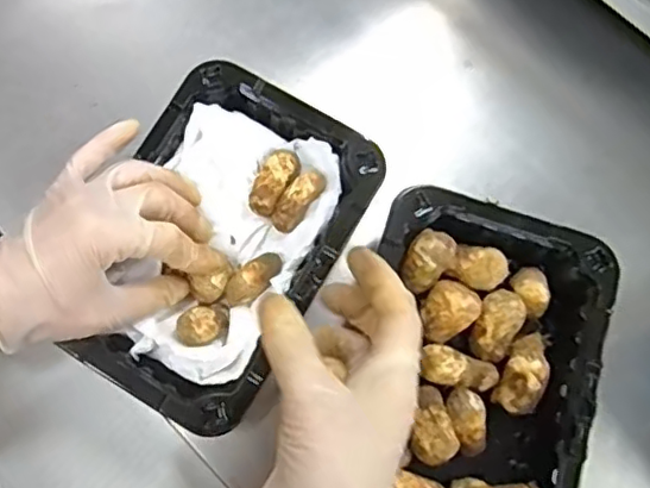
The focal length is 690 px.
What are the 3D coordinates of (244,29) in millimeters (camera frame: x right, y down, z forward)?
(-57, -145, 462)

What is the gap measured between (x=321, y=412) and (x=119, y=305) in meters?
0.132

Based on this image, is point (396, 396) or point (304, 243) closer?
point (396, 396)

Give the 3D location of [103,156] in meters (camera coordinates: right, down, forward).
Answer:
(-0.125, -0.049, 0.371)

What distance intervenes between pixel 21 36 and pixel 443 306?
31.7cm

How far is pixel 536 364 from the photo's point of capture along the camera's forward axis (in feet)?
1.305

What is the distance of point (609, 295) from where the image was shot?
0.401 meters

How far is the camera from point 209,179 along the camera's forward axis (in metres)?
0.397

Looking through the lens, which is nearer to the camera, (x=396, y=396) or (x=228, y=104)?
(x=396, y=396)

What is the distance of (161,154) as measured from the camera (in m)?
0.386

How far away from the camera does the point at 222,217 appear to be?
39.8 centimetres

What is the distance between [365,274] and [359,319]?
0.024m

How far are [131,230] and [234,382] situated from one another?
0.316ft

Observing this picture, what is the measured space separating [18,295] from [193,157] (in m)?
0.130

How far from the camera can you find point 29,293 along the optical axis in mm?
317

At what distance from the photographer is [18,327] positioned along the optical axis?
1.044 feet

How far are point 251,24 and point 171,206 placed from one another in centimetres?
16.7

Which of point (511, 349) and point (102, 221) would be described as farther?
point (511, 349)

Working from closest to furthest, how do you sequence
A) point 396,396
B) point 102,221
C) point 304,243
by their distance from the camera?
point 396,396 < point 102,221 < point 304,243

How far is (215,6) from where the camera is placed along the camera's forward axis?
461 millimetres

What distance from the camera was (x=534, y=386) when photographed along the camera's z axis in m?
0.394

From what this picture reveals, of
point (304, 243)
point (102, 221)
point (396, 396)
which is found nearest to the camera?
point (396, 396)

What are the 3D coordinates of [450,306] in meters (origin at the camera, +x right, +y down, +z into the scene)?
(0.066, 0.034, 0.395)
